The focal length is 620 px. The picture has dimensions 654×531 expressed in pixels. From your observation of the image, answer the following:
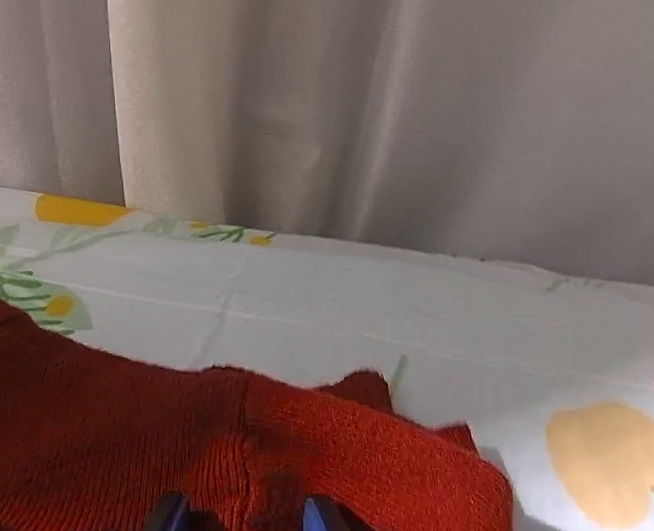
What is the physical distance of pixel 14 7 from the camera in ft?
1.08

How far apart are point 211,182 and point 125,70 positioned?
8.5 cm

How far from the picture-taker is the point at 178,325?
10.47 inches

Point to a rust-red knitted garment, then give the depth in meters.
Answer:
[86, 434], 0.163 meters

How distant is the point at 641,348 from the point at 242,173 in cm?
24.7

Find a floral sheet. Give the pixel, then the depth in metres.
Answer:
(321, 309), 0.281 metres

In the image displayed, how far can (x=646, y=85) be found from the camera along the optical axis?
0.31m

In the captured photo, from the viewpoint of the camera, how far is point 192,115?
34.3 centimetres

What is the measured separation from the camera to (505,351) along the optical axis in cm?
26.3

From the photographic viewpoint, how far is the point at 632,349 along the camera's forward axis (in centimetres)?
26.9

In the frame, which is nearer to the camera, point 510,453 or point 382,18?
point 510,453

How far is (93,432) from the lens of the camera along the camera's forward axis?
165 millimetres

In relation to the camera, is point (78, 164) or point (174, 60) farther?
point (78, 164)

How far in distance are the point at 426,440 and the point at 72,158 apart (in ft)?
1.02

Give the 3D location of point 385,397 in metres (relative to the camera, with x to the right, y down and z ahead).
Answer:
(0.021, 0.046, 0.223)

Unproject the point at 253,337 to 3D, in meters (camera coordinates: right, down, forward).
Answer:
(-0.030, 0.030, 0.261)

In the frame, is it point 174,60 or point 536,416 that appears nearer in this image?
point 536,416

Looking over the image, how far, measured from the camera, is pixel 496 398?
0.24 meters

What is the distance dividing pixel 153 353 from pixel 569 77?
0.26 meters
